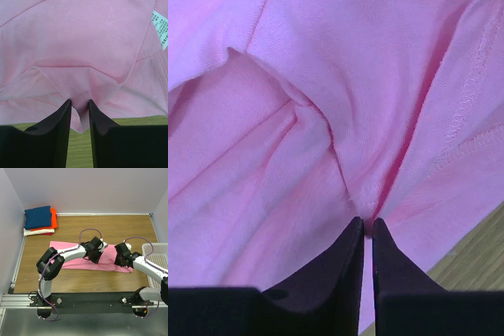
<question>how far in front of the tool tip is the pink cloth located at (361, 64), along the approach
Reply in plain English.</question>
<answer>Estimated 3.8 cm.</answer>
